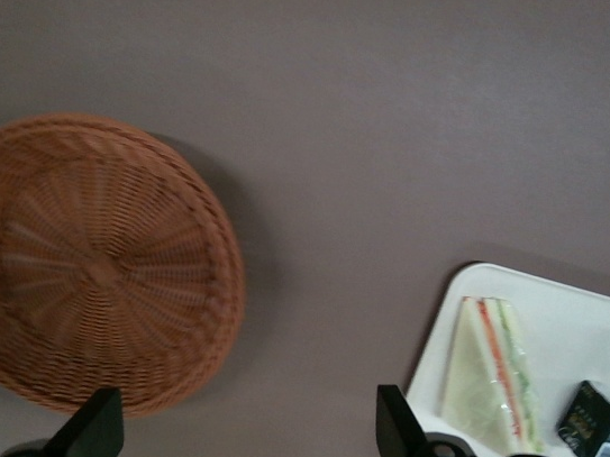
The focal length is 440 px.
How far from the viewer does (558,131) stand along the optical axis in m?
0.41

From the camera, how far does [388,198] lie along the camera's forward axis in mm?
427

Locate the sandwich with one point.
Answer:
[489, 376]

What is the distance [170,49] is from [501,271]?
15.12 inches

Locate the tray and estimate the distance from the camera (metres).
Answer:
(608, 329), 0.449 metres

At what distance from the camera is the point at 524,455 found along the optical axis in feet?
0.33

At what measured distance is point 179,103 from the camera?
41.3 cm

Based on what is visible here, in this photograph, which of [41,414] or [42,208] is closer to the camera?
[42,208]

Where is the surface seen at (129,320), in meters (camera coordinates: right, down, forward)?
(-0.182, 0.096, 0.448)

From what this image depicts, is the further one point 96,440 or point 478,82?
point 478,82

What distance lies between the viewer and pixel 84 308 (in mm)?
447

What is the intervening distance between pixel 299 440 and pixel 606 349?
348 millimetres

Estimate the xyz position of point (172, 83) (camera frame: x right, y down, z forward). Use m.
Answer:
(-0.123, -0.134, 0.409)

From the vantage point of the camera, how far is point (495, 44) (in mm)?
395

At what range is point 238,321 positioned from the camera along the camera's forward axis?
405 millimetres

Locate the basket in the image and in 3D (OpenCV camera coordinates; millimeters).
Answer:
(91,262), at (-215, 34, 438)

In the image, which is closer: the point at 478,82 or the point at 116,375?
the point at 478,82

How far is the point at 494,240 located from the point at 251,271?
247 millimetres

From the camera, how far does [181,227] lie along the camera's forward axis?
1.394 ft

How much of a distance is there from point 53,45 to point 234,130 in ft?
0.59
